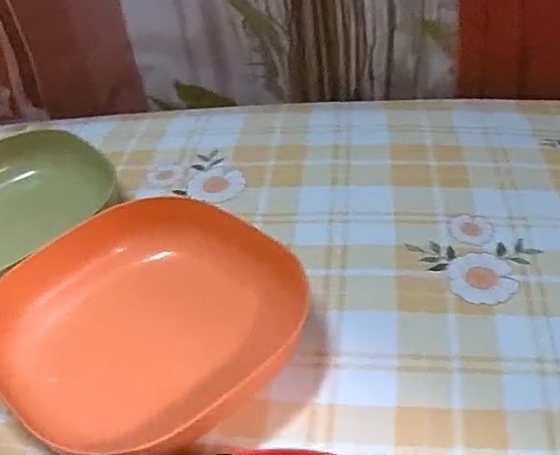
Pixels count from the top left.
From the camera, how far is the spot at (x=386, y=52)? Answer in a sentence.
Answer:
The depth is 53.0 cm.
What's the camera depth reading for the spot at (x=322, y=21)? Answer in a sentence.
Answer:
It's about 52.8 cm away.
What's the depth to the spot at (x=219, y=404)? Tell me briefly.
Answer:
24.4 cm or so.
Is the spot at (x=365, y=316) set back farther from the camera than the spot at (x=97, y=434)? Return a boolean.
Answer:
true
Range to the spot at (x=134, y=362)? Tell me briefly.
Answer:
30.1 cm.
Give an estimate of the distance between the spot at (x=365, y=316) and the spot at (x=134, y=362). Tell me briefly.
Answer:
Somewhere around 11.6 cm.
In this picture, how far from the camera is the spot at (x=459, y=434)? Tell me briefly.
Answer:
Maybe 25.8 cm.
